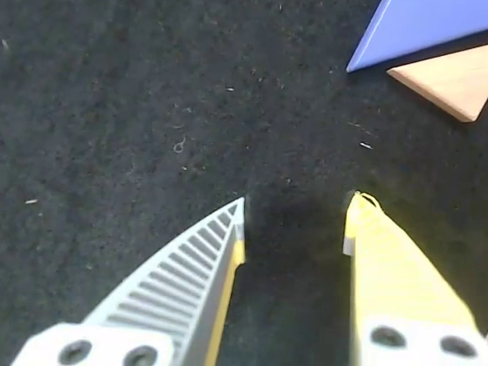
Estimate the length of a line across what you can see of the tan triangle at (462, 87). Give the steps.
True size: about 2.5 cm
Opposite edges: (454, 52), (471, 122)
Size in the image = sqrt((471 - 454)^2 + (122 - 52)^2) = 72 px
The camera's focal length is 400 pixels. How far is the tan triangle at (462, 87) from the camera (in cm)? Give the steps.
Depth = focal length * true size / size in the image = 400 * 2.5 / 72 = 13.9 cm
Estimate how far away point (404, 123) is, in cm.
14.5
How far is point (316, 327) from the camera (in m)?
0.145
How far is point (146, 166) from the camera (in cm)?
13.7
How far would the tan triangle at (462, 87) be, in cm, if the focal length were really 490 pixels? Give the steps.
Depth = focal length * true size / size in the image = 490 * 2.5 / 72 = 17.0 cm
